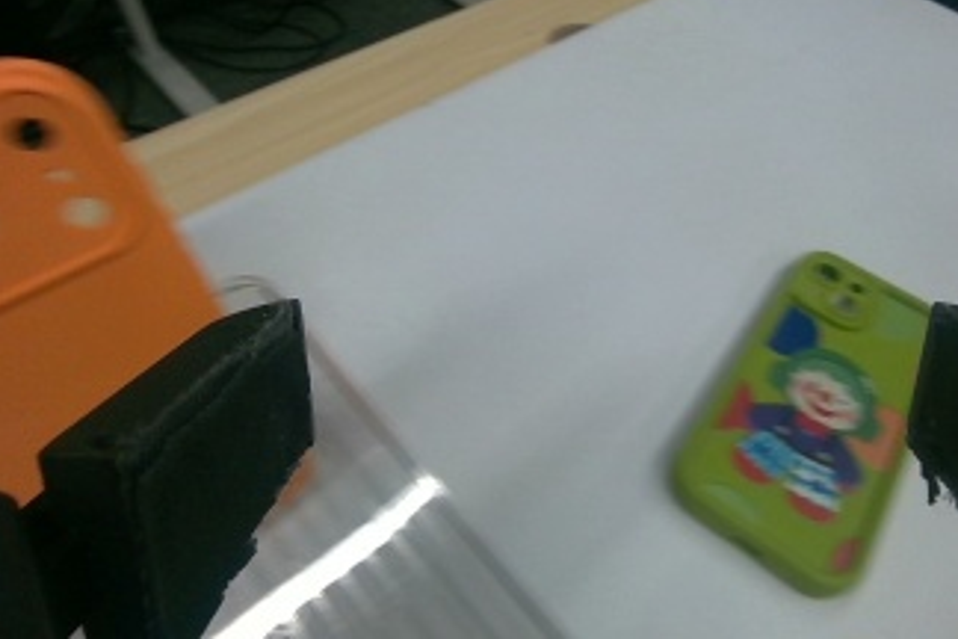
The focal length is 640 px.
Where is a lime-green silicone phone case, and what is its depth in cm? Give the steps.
Pixel: (790, 457)
Opposite edges: (726, 374), (899, 465)
Apparent size = √((899 − 726)² + (465 − 374)²) = 195 px
Physical size ≈ 7.4 cm
Distance from the camera = focal length × physical size / apparent size = 640 × 7.4 / 195 = 24.3 cm
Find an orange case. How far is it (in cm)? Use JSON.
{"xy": [75, 294], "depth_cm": 14.8}
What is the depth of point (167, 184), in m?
0.348
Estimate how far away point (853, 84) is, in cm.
42.7
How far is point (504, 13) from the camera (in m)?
0.483
